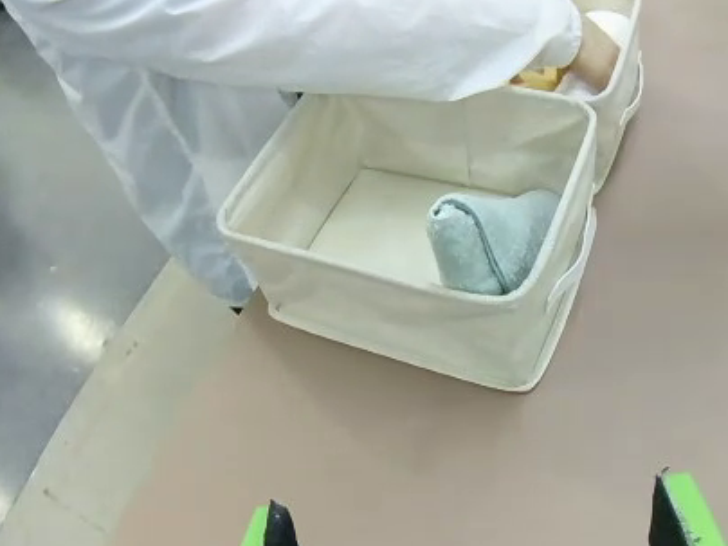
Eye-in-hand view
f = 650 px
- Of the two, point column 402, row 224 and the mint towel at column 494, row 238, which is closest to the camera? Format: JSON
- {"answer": "mint towel at column 494, row 238"}
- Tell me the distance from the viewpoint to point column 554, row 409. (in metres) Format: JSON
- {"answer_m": 0.518}
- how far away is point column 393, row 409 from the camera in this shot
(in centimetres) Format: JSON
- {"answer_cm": 55.5}
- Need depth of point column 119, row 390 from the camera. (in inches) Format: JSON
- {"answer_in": 68.7}
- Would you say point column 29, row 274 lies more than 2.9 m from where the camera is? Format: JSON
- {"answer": false}
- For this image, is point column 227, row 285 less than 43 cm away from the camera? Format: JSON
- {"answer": false}
